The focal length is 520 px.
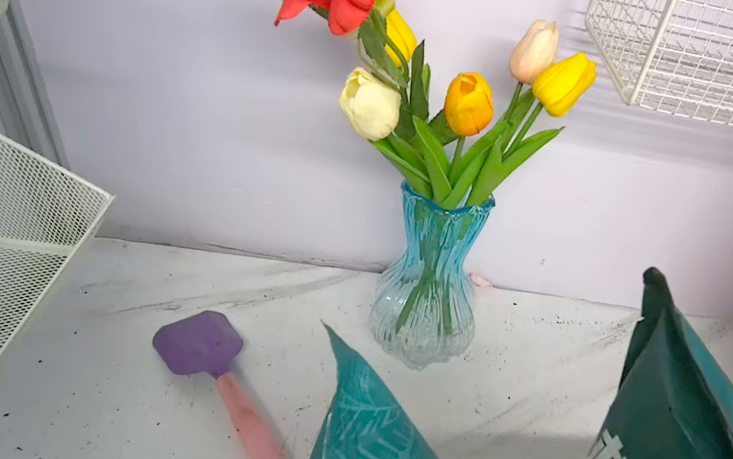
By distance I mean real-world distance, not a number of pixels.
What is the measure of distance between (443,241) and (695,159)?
0.951ft

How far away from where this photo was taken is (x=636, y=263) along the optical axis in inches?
23.30

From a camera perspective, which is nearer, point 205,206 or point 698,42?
point 698,42

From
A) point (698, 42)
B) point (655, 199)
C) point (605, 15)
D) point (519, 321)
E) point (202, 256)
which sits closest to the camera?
point (605, 15)

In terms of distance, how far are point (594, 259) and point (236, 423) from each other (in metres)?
0.43

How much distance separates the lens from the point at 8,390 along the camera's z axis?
0.51m

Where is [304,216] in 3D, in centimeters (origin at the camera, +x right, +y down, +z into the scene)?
(-6.5, -1.1, 62.3)

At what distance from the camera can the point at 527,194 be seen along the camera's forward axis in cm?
56.0

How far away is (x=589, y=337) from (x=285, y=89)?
0.43 meters

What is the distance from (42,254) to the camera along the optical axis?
44.3 centimetres

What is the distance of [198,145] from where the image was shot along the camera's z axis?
1.941 ft

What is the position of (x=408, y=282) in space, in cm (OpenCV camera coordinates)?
(4.4, 4.9, 50.3)

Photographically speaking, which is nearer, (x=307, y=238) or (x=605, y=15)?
(x=605, y=15)

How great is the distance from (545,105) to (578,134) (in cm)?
15.5

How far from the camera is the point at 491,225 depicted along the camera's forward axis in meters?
0.59

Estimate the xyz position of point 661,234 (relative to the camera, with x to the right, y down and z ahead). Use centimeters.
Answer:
(34.4, 0.5, 56.3)

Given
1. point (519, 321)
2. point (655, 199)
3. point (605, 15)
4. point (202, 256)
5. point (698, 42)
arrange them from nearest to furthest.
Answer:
1. point (605, 15)
2. point (698, 42)
3. point (655, 199)
4. point (519, 321)
5. point (202, 256)

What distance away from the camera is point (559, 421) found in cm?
50.6

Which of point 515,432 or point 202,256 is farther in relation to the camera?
point 202,256

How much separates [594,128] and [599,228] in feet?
0.40

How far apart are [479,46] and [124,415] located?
0.45 meters

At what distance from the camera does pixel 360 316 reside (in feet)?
1.96

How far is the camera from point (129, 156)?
61.2cm
